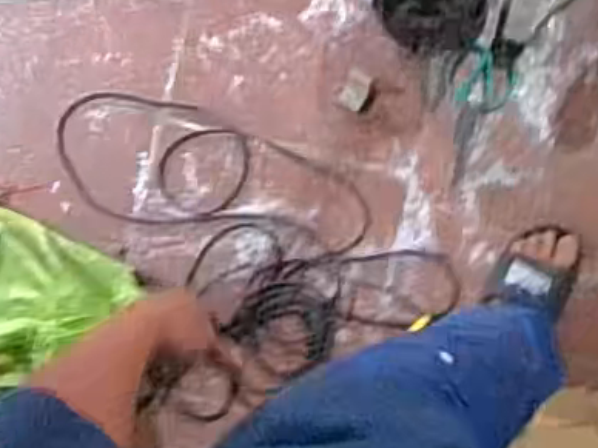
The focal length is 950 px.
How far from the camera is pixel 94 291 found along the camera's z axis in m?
1.401

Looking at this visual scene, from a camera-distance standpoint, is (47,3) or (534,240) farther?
(47,3)

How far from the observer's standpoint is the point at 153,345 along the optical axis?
0.669 m

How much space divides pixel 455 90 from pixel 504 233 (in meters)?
0.222

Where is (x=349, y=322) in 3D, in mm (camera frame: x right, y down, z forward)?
(74, 145, 1409)

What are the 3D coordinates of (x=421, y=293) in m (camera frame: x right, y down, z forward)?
(0.180, 0.101, 1.397)

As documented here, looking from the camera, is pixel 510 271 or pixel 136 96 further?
pixel 136 96

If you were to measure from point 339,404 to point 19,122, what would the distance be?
3.337ft

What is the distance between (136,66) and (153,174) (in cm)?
17.5

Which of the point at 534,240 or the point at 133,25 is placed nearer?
the point at 534,240

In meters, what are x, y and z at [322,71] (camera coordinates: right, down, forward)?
(0.036, -0.232, 1.429)

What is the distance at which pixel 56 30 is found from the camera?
150.2cm

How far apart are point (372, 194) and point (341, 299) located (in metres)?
0.163

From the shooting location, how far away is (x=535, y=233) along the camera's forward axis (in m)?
1.340

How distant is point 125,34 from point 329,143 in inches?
14.58

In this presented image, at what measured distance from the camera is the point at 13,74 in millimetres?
1511

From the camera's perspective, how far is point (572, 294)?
1.379m

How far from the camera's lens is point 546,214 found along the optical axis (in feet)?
4.551

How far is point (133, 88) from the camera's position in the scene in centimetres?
148.7

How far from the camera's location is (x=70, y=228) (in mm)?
1475

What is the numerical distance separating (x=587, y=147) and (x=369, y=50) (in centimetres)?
35.2
